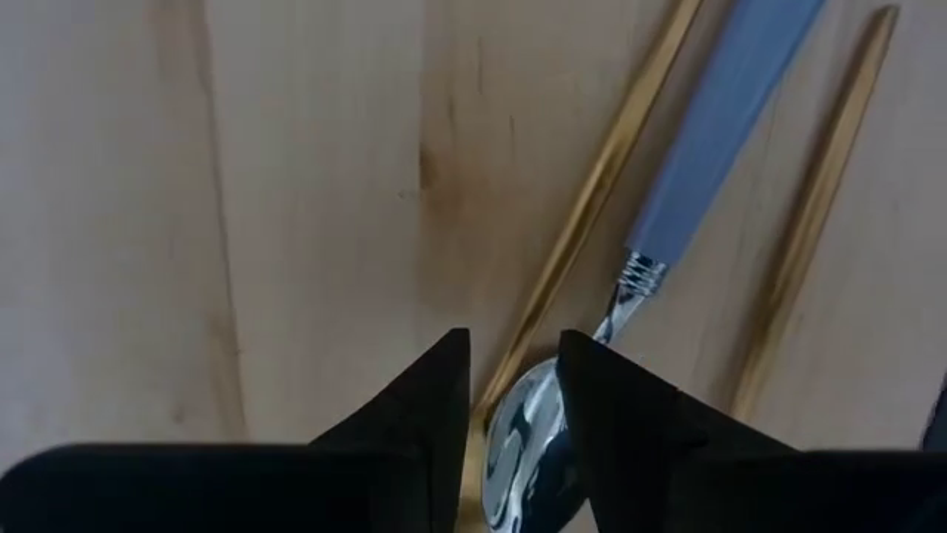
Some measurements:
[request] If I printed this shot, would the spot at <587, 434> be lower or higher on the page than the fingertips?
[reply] Lower.
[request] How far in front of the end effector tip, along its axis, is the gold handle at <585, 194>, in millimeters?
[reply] 15 millimetres.
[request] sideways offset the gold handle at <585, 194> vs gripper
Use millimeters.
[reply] 15 millimetres right.
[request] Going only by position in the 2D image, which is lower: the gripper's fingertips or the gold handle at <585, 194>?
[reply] The gripper's fingertips.
